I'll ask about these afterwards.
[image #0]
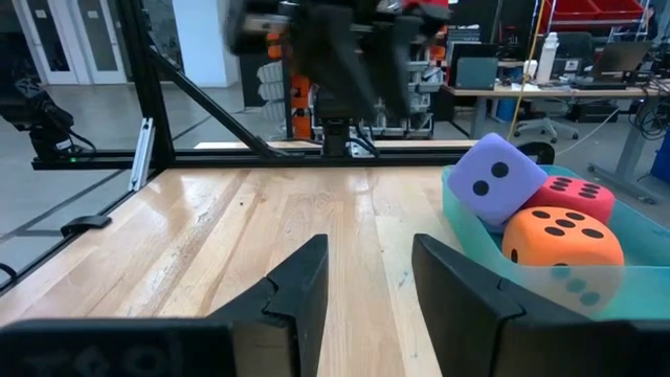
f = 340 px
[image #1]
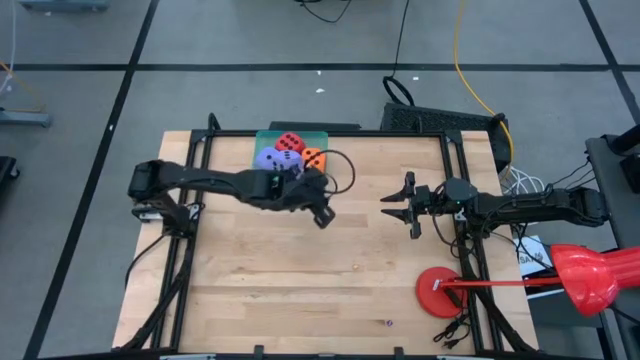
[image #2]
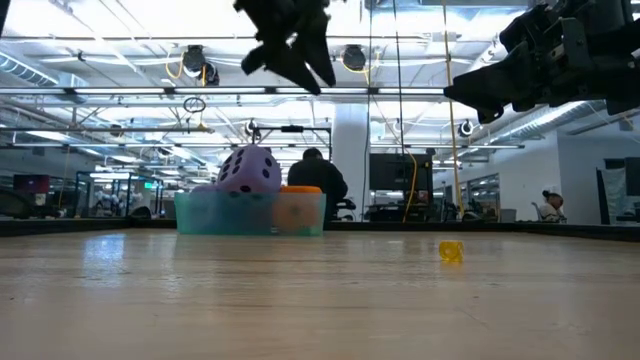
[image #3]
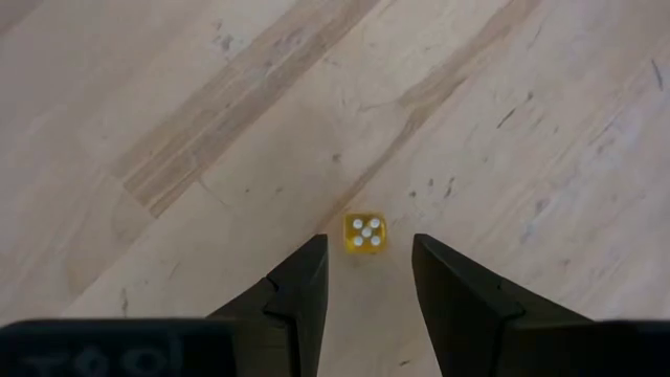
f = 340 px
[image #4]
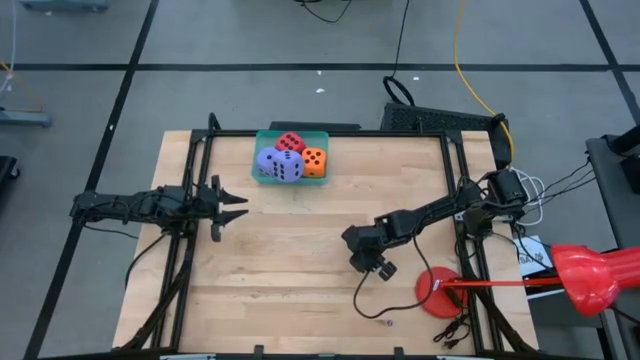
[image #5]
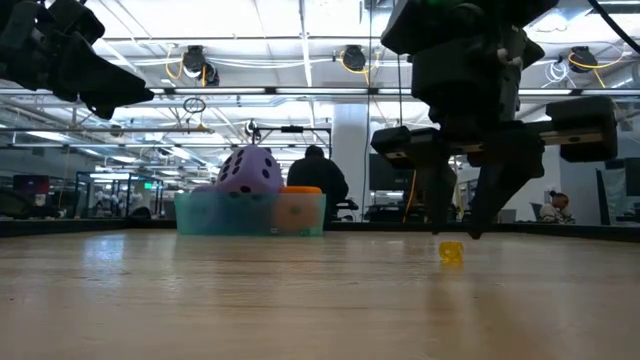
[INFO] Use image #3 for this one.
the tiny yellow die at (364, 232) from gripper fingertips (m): 0.018
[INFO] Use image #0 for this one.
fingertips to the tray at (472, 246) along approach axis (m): 0.254
